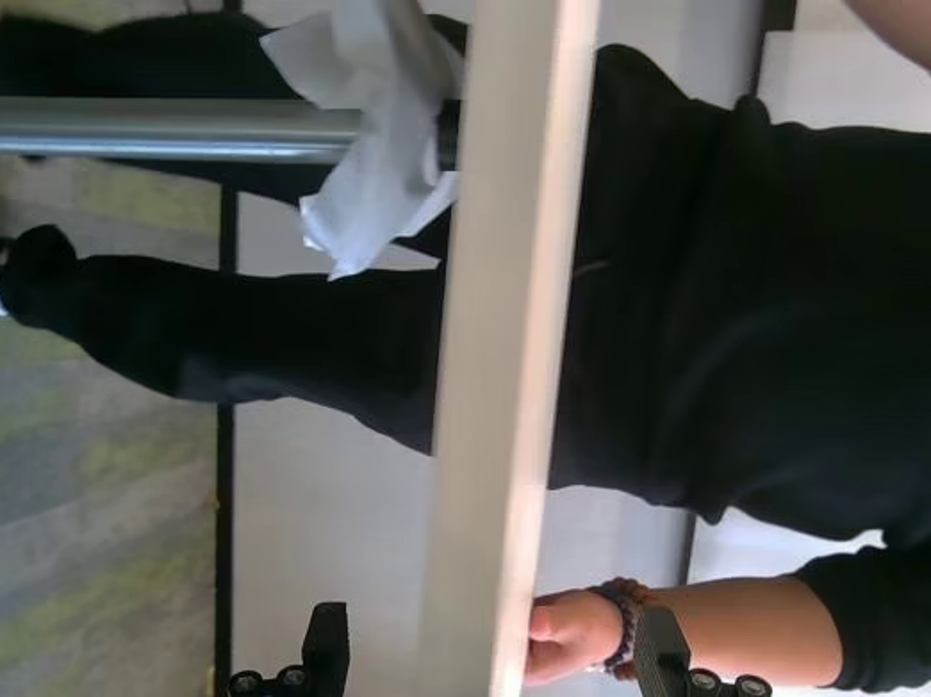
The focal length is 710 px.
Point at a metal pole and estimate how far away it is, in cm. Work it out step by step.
Pixel: (134, 129)
Endpoints: (122, 157), (124, 100)
Size in the image = √((124 − 122)² + (157 − 100)²) = 57 px
Physical size ≈ 2.6 cm
Depth = focal length × physical size ÷ size in the image = 710 × 2.6 ÷ 57 = 32.4 cm
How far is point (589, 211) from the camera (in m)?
0.56
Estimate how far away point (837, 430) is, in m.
0.51
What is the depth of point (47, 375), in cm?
105.4
